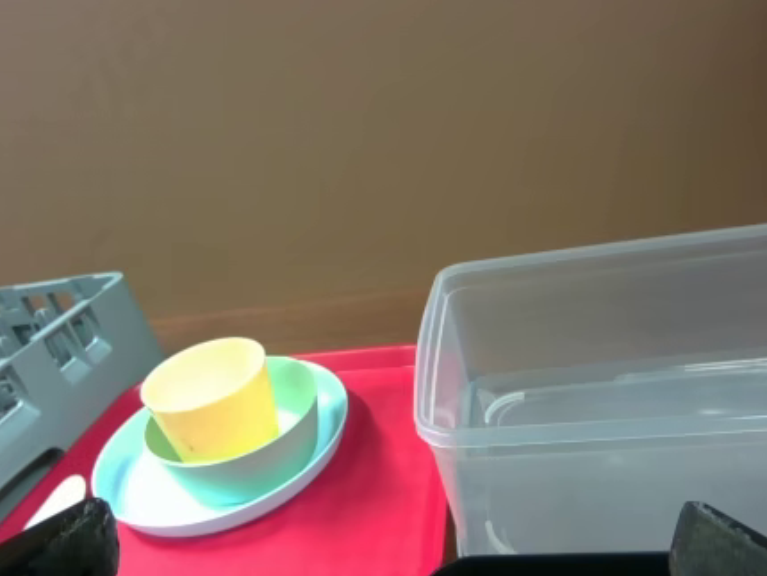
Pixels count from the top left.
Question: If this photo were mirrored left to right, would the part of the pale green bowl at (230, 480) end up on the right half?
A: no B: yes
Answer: B: yes

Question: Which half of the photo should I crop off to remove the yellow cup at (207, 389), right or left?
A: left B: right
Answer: A: left

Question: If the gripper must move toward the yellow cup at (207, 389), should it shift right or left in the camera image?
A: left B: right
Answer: A: left

